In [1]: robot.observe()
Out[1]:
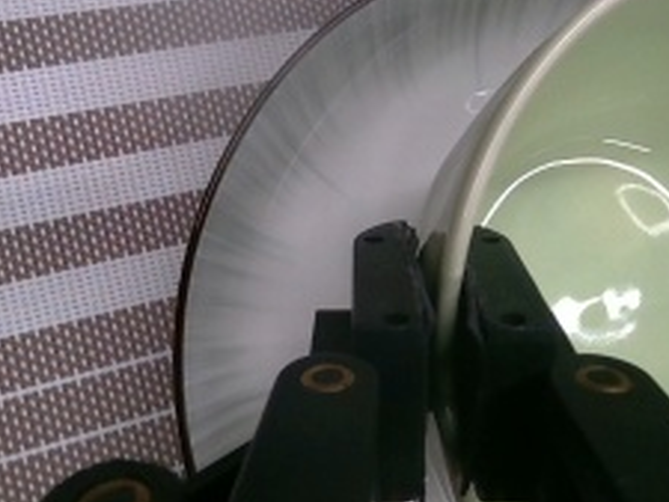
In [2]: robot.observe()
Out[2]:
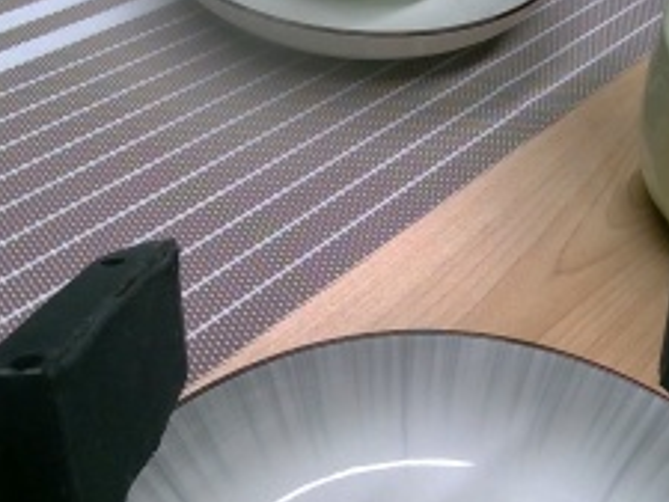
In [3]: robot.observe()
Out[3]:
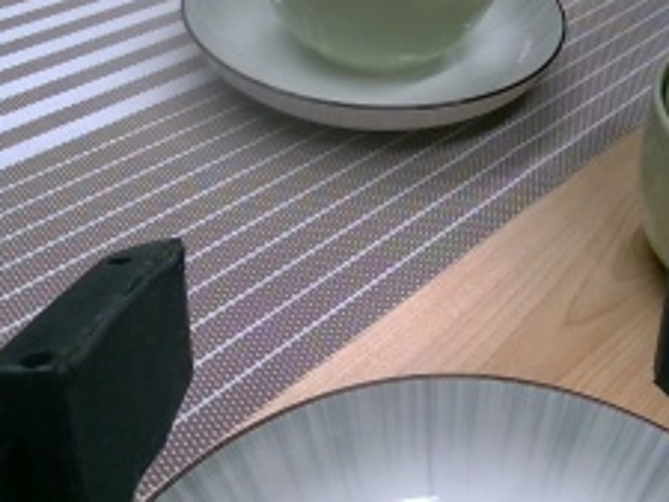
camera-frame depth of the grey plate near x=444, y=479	0.180 metres
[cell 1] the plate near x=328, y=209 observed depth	0.169 metres
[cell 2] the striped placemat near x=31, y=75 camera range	0.267 metres
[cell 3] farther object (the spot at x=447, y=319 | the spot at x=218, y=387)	the spot at x=447, y=319
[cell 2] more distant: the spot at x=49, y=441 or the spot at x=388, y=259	the spot at x=388, y=259
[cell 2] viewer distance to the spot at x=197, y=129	0.279 metres
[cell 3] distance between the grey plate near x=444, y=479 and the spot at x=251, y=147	0.213 metres
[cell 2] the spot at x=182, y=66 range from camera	0.307 metres
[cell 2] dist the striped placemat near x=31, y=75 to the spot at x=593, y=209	0.239 metres
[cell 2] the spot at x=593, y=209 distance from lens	0.268 metres
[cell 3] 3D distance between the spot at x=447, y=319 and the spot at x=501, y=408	0.095 metres
